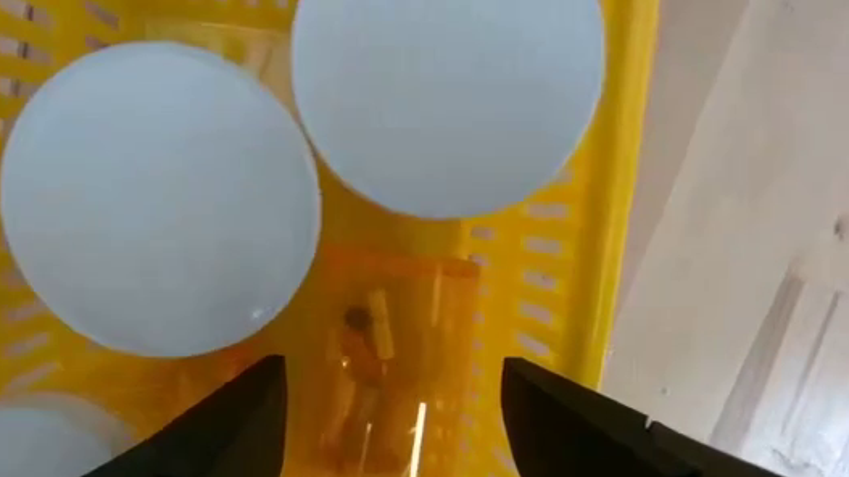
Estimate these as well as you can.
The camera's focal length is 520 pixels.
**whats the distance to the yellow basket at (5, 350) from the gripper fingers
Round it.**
The yellow basket at (5, 350) sits 8 cm from the gripper's fingertips.

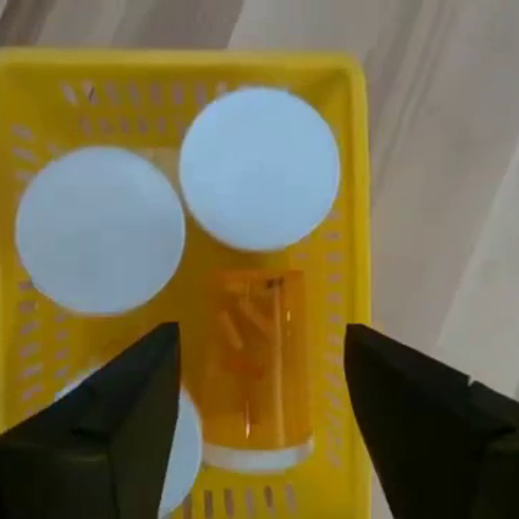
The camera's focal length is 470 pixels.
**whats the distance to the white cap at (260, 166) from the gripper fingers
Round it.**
The white cap at (260, 166) sits 5 cm from the gripper's fingertips.

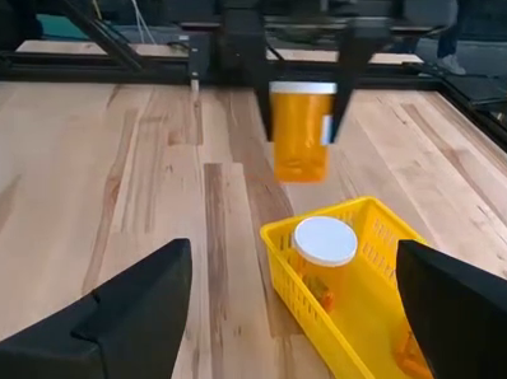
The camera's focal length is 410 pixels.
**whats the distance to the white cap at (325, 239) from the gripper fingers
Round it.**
The white cap at (325, 239) sits 19 cm from the gripper's fingertips.

